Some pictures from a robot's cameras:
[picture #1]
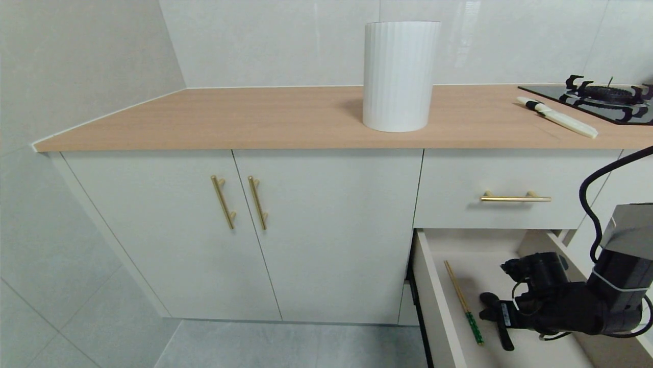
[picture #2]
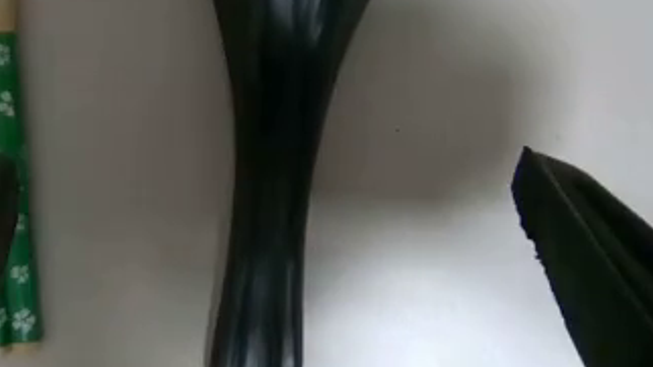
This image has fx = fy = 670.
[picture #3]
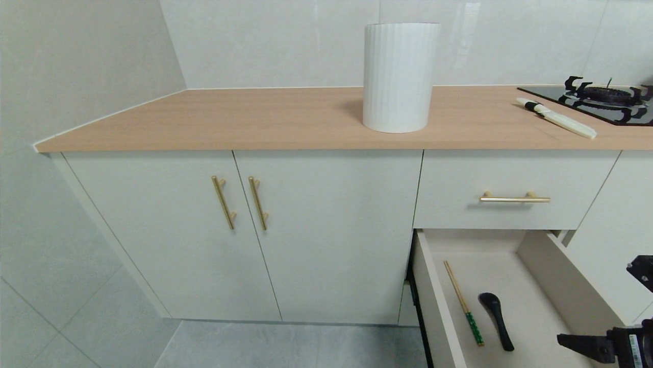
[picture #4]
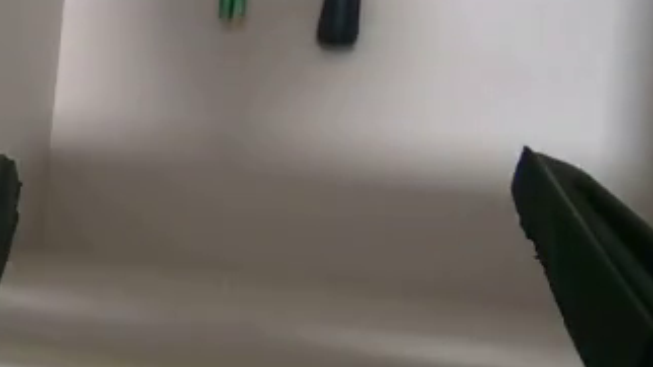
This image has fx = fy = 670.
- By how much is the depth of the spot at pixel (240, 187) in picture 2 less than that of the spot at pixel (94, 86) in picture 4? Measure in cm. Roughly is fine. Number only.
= 22
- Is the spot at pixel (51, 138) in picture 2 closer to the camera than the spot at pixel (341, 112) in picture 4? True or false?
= true
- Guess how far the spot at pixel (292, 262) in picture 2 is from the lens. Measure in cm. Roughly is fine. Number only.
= 15
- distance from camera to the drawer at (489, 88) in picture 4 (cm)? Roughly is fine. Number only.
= 37
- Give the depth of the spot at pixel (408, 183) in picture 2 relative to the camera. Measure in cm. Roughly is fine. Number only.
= 16
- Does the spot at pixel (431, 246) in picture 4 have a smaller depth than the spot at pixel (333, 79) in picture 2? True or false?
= false
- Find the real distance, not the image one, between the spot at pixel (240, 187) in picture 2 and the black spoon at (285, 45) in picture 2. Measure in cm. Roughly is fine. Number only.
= 3
